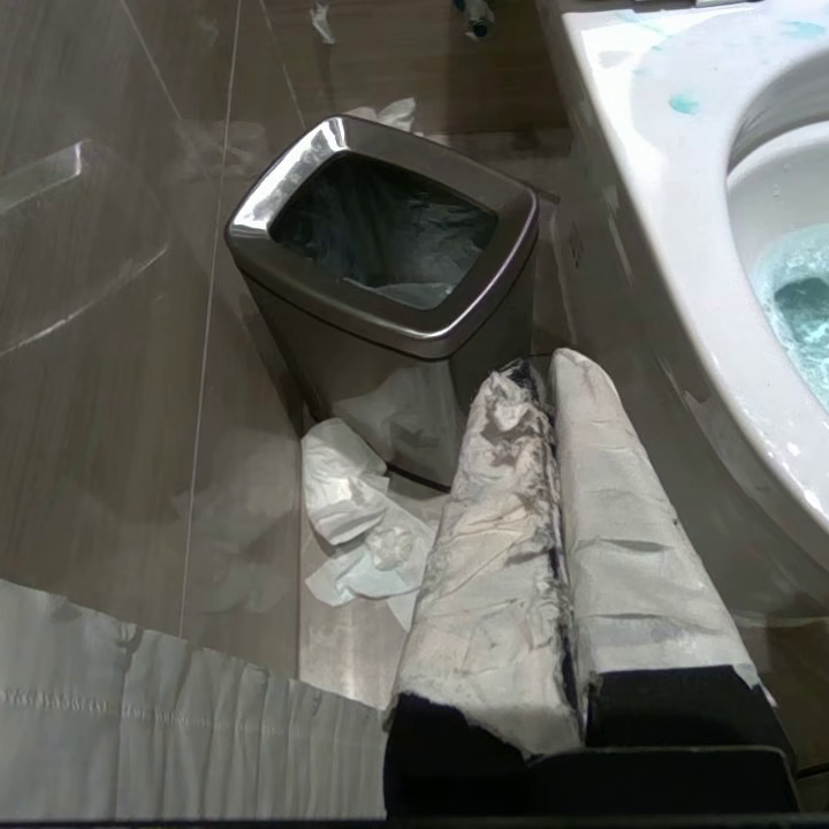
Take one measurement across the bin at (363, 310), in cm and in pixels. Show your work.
Physical size ~ 28.9 cm
Edges: (308, 406), (456, 152)
Size in the image = sqrt((456 - 308)**2 + (406 - 152)**2) = 294 px
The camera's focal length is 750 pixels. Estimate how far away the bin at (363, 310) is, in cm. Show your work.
Distance from the camera = focal length * physical size / size in the image = 750 * 28.9 / 294 = 73.7 cm
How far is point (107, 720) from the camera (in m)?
0.20
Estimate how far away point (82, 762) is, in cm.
18.8
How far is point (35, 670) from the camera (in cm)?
17.4
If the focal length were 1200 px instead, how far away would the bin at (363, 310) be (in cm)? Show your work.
Distance from the camera = focal length * physical size / size in the image = 1200 * 28.9 / 294 = 118.0 cm
